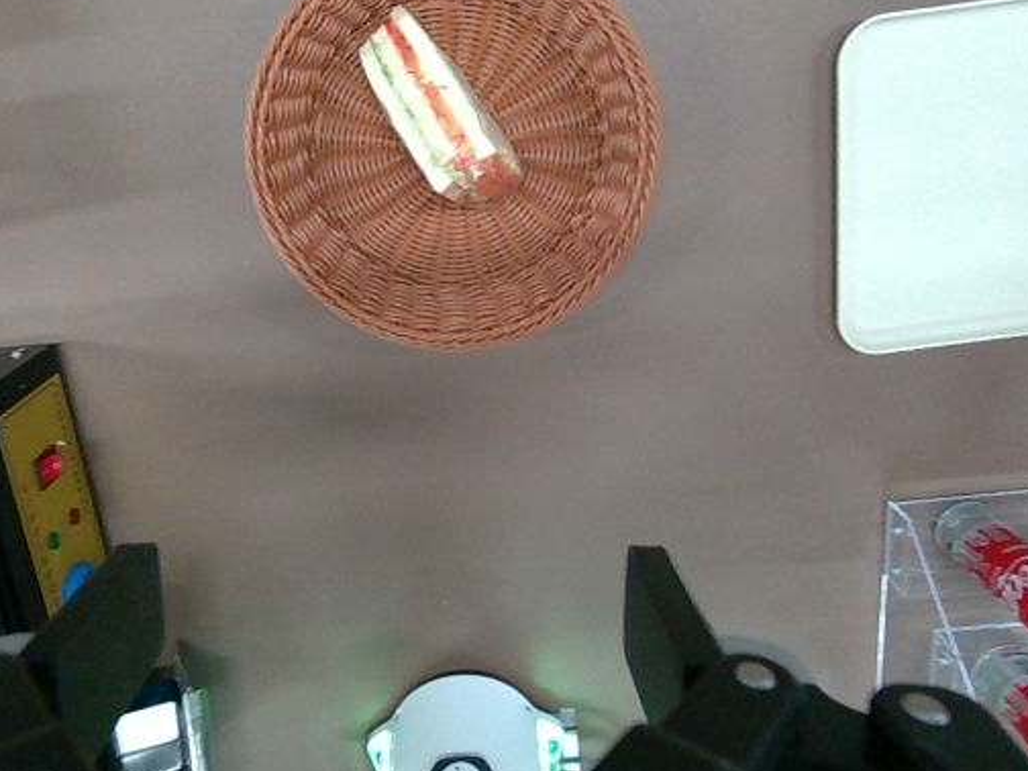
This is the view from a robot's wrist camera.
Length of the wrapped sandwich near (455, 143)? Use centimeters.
Roughly 14.5 cm.
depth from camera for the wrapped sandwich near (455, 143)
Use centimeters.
Depth: 48.9 cm.
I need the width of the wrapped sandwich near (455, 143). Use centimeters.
It's about 5.3 cm across.
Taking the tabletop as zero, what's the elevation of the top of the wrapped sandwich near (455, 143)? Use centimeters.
It reaches 12.9 cm.
